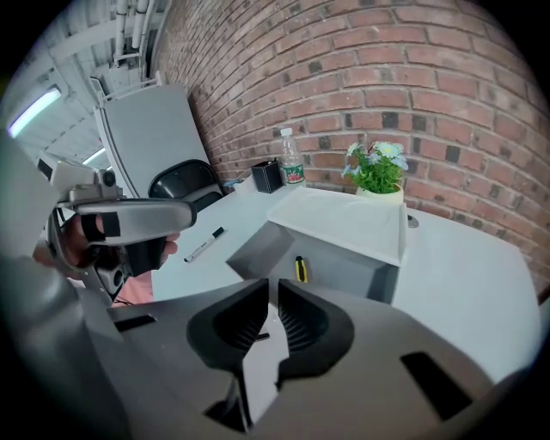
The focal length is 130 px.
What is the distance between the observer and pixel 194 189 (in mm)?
710

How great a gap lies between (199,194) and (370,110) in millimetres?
910

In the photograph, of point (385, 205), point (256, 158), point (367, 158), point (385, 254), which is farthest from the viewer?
point (256, 158)

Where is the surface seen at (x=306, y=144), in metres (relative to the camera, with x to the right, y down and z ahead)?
(0.107, -0.250, 0.413)

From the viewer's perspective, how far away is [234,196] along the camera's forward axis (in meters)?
0.623

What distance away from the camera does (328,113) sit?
1.005 ft

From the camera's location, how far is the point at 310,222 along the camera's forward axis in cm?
22.4

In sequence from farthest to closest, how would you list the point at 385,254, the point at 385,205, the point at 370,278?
the point at 385,205
the point at 370,278
the point at 385,254

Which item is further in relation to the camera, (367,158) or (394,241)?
(367,158)

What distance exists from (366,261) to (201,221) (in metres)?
0.549

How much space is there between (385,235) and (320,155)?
0.342m

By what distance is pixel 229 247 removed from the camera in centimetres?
32.7

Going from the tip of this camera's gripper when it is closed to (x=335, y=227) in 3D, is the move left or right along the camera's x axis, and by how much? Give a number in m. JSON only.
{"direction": "right", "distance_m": 0.105}

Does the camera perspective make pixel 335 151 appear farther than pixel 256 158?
No

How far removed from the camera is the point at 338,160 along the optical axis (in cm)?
37.4

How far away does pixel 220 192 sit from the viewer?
858 millimetres

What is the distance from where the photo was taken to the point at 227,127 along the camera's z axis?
605mm

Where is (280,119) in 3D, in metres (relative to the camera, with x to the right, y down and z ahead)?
(0.019, -0.357, 0.410)

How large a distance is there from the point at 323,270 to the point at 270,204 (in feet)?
1.005

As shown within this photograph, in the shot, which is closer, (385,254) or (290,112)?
(385,254)

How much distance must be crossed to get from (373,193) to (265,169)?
37.5 centimetres

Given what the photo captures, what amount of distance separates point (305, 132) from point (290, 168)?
0.146 metres

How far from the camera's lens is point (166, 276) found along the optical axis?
0.275 meters

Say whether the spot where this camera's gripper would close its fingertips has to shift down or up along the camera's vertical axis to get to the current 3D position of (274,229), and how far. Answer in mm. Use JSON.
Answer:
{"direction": "up", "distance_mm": 24}

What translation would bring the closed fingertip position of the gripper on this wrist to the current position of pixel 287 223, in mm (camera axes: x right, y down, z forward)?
(29, -41, 131)

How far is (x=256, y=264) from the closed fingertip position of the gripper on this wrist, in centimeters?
15.5

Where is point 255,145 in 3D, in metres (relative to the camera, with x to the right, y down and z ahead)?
(-0.093, -0.332, 0.560)
